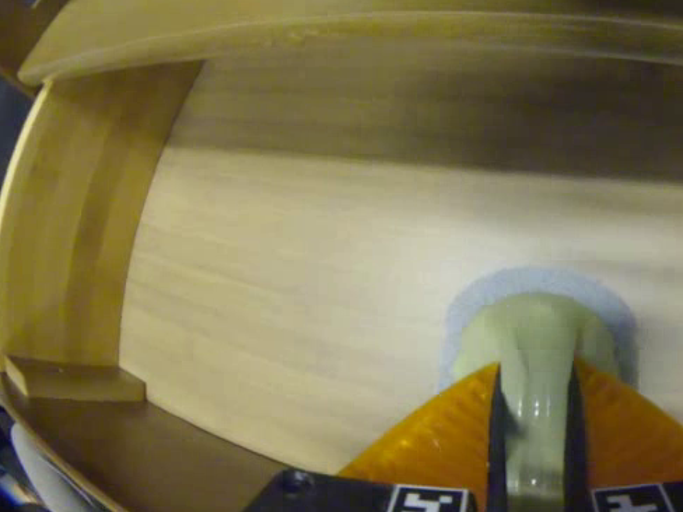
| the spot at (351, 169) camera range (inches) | 10 |
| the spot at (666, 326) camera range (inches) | 6 |
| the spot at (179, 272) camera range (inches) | 11 |
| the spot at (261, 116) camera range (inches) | 11 |
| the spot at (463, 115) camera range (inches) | 9 |
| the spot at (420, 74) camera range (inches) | 10 |
